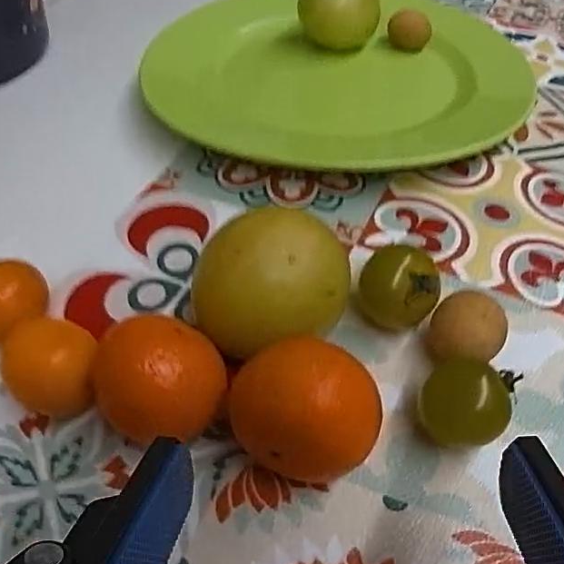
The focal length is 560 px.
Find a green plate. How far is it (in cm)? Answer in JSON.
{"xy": [248, 103], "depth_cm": 27.8}
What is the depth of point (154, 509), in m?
0.093
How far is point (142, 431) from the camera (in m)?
0.147
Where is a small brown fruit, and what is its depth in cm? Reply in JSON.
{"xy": [409, 28], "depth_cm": 31.2}
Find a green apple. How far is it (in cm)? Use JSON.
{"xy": [339, 8], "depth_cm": 29.2}
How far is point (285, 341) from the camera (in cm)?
15.0
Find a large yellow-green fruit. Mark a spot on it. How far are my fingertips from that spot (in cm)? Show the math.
Where the fingertips would meet: at (351, 447), depth ≈ 12.9 cm
Large yellow-green fruit: at (272, 279), depth ≈ 15.6 cm
Ahead = object depth - fingertip depth = 15.6 - 12.9 = 2.7 cm
Right of the fingertips ≈ -2.2 cm
Down from the fingertips ≈ -4.0 cm
Total distance = √(ahead² + right² + down²) = √(2.7² + (-2.2)² + (-4.0)²) = 5.3 cm
